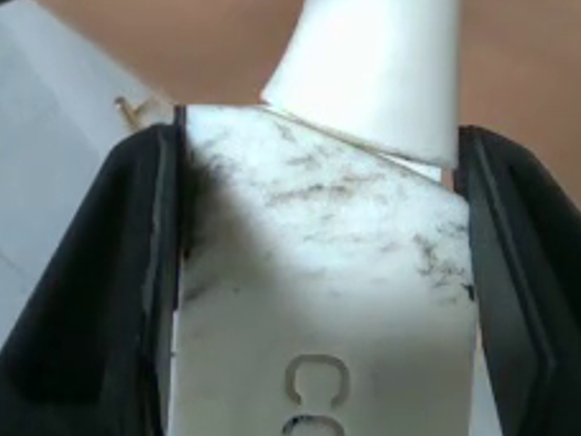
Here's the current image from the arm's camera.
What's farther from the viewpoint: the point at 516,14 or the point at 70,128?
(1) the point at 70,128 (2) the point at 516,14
(1) the point at 70,128
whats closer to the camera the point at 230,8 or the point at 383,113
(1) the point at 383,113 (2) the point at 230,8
(1) the point at 383,113
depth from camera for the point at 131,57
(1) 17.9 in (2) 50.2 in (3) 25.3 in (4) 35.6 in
(3) 25.3 in
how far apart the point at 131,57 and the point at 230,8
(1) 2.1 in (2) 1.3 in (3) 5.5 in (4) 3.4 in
(4) 3.4 in
